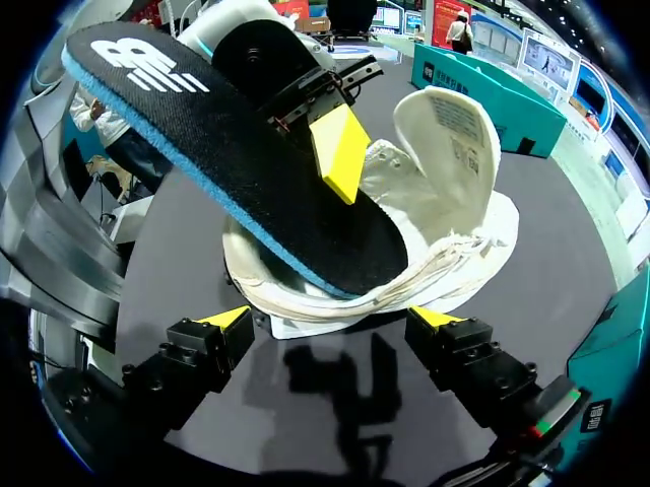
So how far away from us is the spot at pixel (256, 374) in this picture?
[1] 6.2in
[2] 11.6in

[1]

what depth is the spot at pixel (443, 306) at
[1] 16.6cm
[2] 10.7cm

[1]

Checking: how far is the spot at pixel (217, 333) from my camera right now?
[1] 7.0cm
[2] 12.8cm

[1]

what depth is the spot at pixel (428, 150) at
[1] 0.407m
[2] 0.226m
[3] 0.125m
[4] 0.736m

[3]

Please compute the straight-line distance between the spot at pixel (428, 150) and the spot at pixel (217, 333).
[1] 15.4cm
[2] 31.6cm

[1]

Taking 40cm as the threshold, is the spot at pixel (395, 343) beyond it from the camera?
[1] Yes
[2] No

[2]

